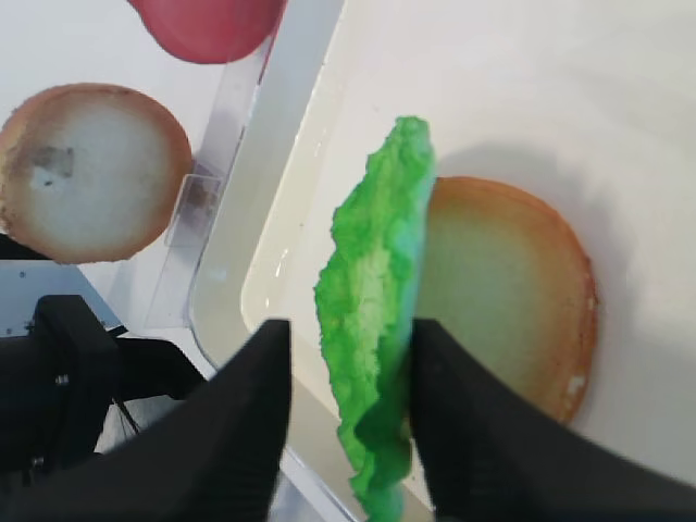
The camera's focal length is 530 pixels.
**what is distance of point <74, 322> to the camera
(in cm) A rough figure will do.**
It's about 40 cm away.

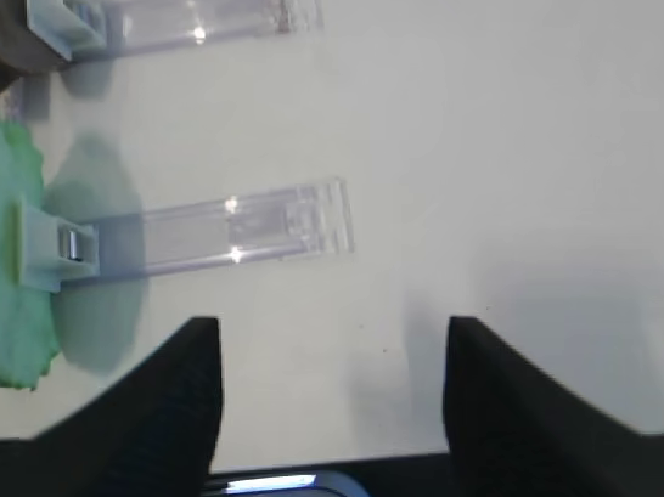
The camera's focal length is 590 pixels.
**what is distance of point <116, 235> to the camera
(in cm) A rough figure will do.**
It's about 31 cm away.

